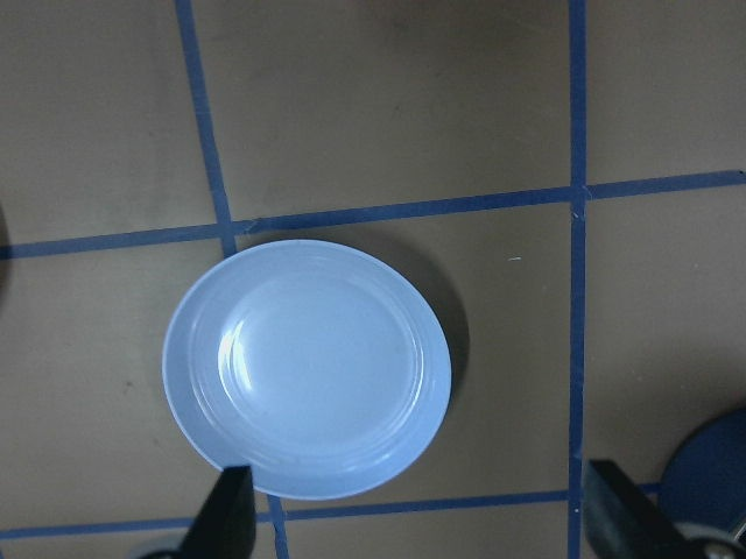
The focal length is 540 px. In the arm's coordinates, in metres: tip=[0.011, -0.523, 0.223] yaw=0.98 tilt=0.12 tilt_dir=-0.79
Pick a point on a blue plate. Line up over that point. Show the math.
Blue plate: at (307, 366)
Spot straight below the gripper: (400, 293)
Error right in the image ≈ -0.068 m
Error up in the image ≈ -0.056 m
Image right, in the arm's axes = (cos(yaw), sin(yaw)) = (cos(0.98), sin(0.98)) = (0.557, 0.830)
Image up, in the arm's axes = (-sin(yaw), cos(yaw)) = (-0.830, 0.557)
Move = error right · image right + error up · image up = -0.068 · (0.557, 0.830) + (-0.056) · (-0.830, 0.557) = (0.009, -0.088) m
New position = tip + move = (0.011, -0.523) + (0.009, -0.088) = (0.020, -0.611) m
Distance to move = √(0.009² + (-0.088)²) = 0.088 m
Lined up to begin with (within 0.02 m)? 0.088 ≥ 0.02, so no
